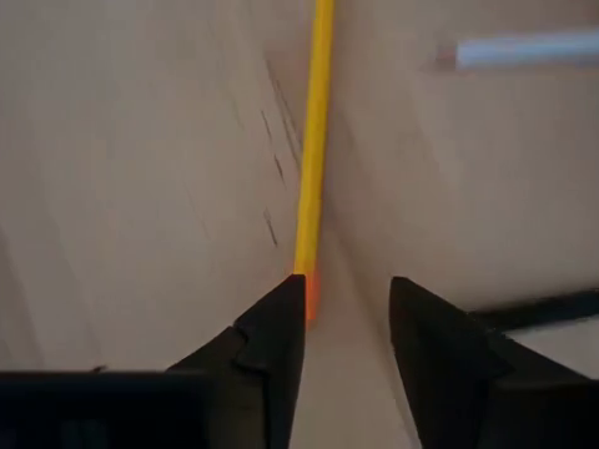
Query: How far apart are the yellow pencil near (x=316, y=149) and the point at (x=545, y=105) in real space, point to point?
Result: ~9.2 cm.
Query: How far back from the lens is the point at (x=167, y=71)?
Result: ~15.3 cm.
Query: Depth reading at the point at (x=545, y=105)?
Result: ~15.3 cm.
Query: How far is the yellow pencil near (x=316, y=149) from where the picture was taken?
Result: ~14.9 cm.
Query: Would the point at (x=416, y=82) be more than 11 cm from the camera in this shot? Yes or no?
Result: Yes.
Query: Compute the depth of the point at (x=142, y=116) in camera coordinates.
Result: ~15.2 cm.
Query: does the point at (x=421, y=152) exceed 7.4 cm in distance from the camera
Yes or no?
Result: Yes.
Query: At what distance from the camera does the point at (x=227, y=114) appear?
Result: ~15.2 cm.
